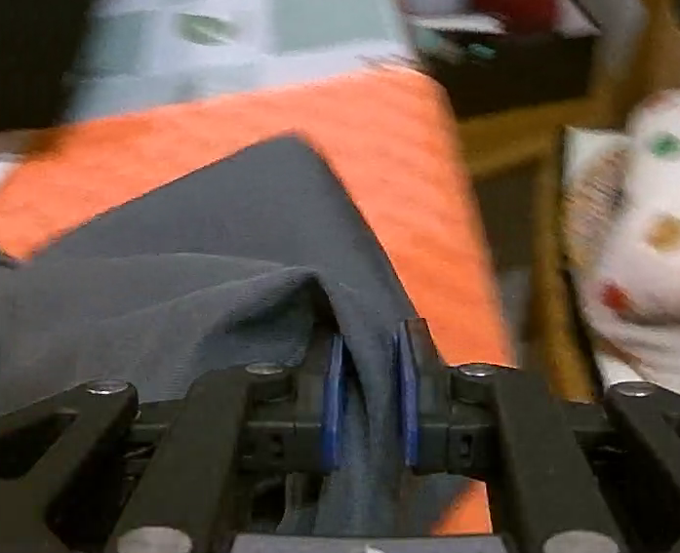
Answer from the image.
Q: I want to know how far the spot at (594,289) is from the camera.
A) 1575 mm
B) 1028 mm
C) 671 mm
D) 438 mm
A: C) 671 mm
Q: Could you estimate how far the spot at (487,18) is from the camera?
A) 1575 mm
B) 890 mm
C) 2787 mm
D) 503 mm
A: B) 890 mm
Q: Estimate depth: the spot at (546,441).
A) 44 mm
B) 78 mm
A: B) 78 mm
